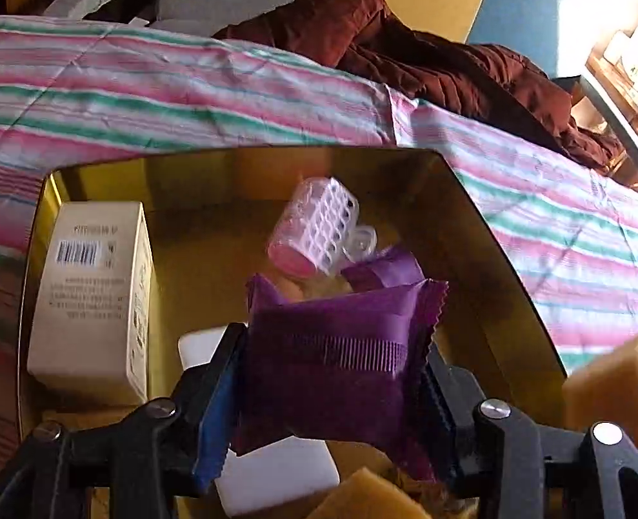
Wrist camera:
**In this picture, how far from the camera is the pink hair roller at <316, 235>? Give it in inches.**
9 inches

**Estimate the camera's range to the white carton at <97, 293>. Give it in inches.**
6 inches

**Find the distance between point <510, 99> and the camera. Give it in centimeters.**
50 centimeters

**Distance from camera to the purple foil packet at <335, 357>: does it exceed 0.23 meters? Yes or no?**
no

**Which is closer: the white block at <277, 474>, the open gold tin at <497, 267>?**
the white block

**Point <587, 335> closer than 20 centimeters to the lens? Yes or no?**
no

